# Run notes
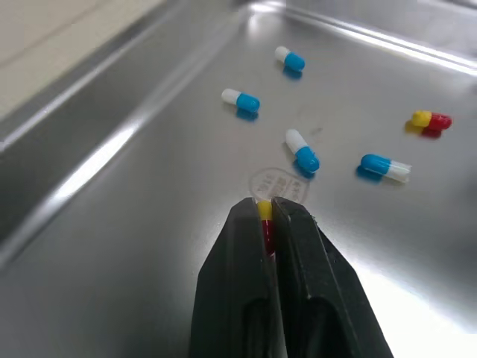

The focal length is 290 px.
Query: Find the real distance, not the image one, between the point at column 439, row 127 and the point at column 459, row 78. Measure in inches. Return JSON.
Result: {"result_in": 2}
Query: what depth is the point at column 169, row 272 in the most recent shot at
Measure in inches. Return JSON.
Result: {"result_in": 4}
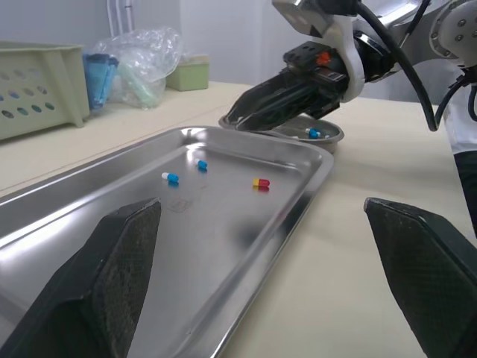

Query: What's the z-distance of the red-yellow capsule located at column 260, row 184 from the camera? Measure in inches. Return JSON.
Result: {"result_in": 11}
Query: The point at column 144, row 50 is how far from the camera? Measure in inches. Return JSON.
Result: {"result_in": 23}
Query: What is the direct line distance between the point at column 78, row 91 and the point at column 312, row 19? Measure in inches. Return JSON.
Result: {"result_in": 14}
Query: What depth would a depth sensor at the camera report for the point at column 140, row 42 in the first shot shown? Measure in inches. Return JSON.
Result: {"result_in": 5}
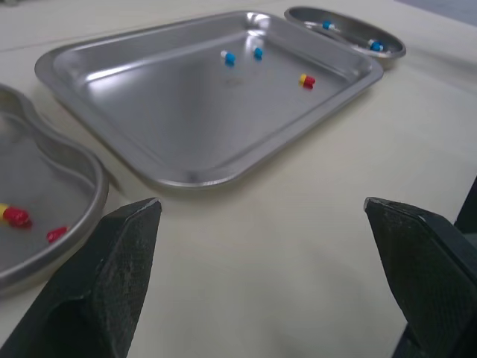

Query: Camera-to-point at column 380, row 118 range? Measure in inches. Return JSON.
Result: {"result_in": 12}
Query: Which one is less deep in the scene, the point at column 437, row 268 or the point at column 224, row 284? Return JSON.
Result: {"result": "point at column 437, row 268"}
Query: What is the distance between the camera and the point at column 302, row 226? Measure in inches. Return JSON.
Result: {"result_in": 7}
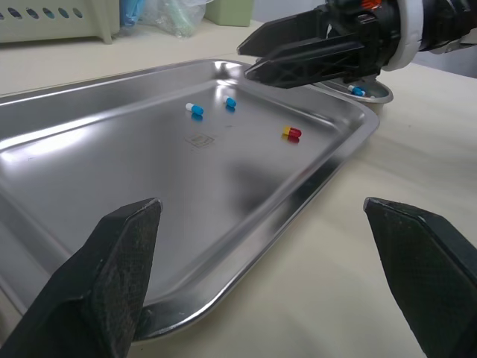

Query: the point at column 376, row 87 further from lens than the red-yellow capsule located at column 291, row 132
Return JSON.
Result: {"result": true}
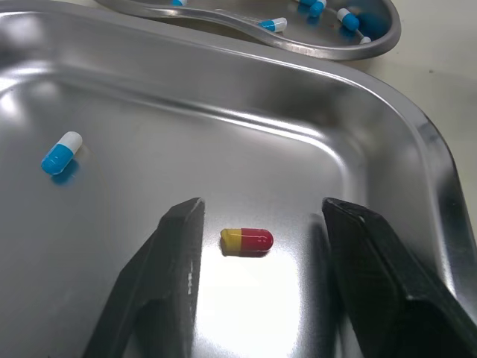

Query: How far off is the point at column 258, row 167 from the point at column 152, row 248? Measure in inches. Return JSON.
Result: {"result_in": 2}
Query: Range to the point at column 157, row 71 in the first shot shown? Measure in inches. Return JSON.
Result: {"result_in": 6}
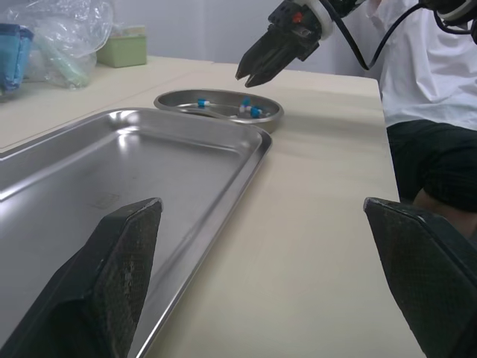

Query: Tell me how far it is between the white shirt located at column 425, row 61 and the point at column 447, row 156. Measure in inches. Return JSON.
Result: {"result_in": 12}
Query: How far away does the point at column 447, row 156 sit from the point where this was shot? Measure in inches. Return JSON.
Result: {"result_in": 31}
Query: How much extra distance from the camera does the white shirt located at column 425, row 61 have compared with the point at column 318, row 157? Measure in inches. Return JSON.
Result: {"result_in": 22}
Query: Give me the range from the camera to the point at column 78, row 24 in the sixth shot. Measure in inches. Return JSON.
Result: {"result_in": 21}
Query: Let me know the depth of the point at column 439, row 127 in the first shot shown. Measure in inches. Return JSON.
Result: {"result_in": 5}
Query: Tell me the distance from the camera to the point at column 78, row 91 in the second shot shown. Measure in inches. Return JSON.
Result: {"result_in": 17}
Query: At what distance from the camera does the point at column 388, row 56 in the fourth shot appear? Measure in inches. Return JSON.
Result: {"result_in": 8}
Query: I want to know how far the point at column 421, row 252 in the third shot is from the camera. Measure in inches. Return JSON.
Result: {"result_in": 3}
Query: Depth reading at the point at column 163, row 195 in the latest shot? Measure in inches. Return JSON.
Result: {"result_in": 10}
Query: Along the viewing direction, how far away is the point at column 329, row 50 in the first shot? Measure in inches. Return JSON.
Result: {"result_in": 7}
